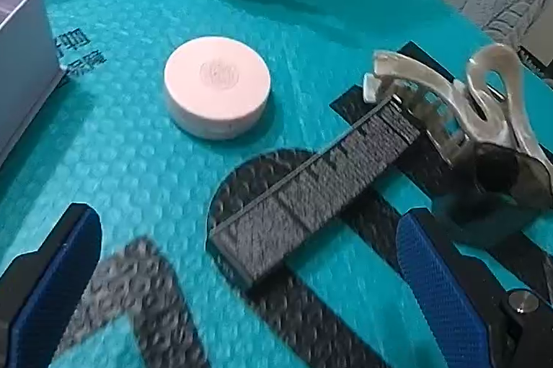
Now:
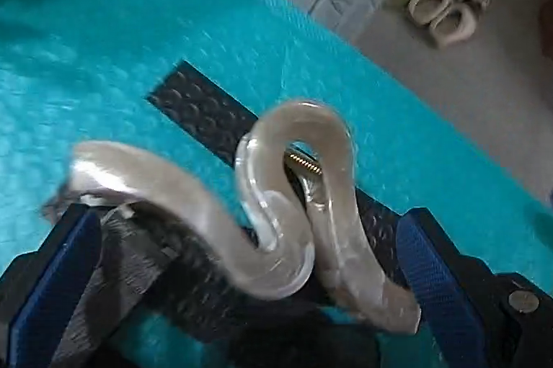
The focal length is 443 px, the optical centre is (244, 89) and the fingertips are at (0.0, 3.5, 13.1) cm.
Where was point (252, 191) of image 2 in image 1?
[473, 88]
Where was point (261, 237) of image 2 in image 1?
[480, 109]
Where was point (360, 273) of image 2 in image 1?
[531, 146]
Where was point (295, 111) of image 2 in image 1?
[494, 48]
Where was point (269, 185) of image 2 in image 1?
[481, 88]
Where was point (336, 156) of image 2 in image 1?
[514, 79]
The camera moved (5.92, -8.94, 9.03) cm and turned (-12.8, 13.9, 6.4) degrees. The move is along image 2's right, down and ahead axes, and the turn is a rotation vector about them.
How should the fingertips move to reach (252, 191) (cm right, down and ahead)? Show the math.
Same point in image 1: (473, 88)
Lens distortion: large, but it has little effect on this depth
Corrected for the turn = (473, 88) rotated by (12.8, -13.9, -6.4) degrees = (348, -27)
Parallax in y = -27 - 191 = -218 px
Pixels from centre = -27 - 89 = -116 px
Depth = (focal length × move down - pixels from centre × move ahead) / parallax = (443 × (-8.94) - (-116) × 9.03) / (-218) = (-3960.42 - (-1047.48)) / (-218) = -2912.94 / (-218) = 13.4 cm
Right of the camera = (x - centre x) × depth / focal length = (252 - 244) × 13.4 / 443 = 0.2 cm
Down from the camera = (y - centre y) × depth / focal length = (191 - 89) × 13.4 / 443 = 3.1 cm
Offset = (right, down, depth) - fingertips = (0.2, 3.1, 13.4) - (0.0, 3.5, 13.1) = (0.2, -0.4, 0.3) cm
Between the fingers? yes
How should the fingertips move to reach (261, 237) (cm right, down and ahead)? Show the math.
Same point in image 1: (480, 109)
Lens distortion: large, but it has little effect on this depth
Corrected for the turn = (480, 109) rotated by (12.8, -13.9, -6.4) degrees = (354, -7)
Parallax in y = -7 - 237 = -244 px
Pixels from centre = -7 - 89 = -96 px
Depth = (focal length × move down - pixels from centre × move ahead) / parallax = (443 × (-8.94) - (-96) × 9.03) / (-244) = (-3960.42 - (-866.88)) / (-244) = -3093.54 / (-244) = 12.7 cm
Right of the camera ≈ 0.5 cm
Down from the camera ≈ 4.4 cm
Offset = (right, down, depth) - fingertips = (0.5, 4.4, 12.7) - (0.0, 3.5, 13.1) = (0.5, 0.9, -0.4) cm
Between the fingers? yes
